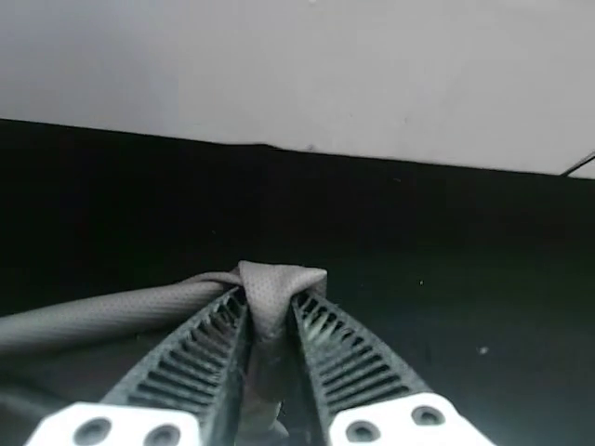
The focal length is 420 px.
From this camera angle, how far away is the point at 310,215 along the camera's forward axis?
1.280ft

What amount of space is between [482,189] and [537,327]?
143mm

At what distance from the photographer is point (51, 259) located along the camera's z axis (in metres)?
0.329

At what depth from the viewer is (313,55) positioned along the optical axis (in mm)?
335

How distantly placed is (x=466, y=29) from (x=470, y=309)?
0.761 ft

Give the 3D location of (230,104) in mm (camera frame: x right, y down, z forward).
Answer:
(-56, -101, 377)

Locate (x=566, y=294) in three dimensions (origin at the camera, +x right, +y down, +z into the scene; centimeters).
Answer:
(26.0, 7.2, 40.2)

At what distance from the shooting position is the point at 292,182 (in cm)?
40.2

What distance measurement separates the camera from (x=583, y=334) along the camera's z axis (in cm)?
38.6

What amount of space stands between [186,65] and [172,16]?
43 millimetres

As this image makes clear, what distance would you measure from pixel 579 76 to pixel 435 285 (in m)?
0.209

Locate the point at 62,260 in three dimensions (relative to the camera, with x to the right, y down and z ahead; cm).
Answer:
(-17.9, 3.3, 33.0)

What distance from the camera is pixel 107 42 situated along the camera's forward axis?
32.9 cm

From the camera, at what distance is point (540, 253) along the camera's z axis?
418 mm

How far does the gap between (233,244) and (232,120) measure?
118mm

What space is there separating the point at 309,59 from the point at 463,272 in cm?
23.6

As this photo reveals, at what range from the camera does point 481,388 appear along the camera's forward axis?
0.346 metres

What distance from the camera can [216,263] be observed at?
0.352 meters
